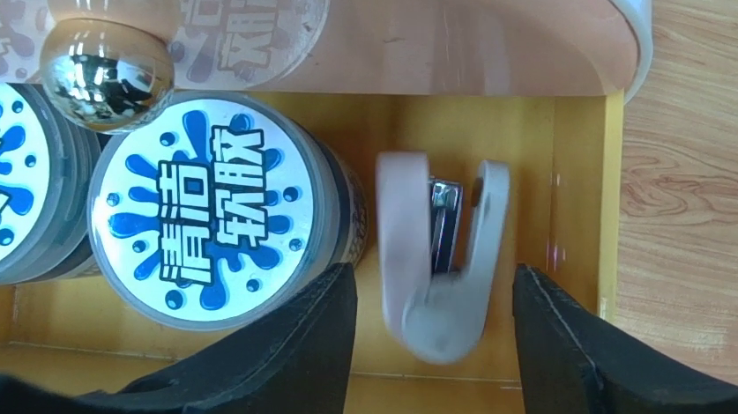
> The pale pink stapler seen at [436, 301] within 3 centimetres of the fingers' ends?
Yes.
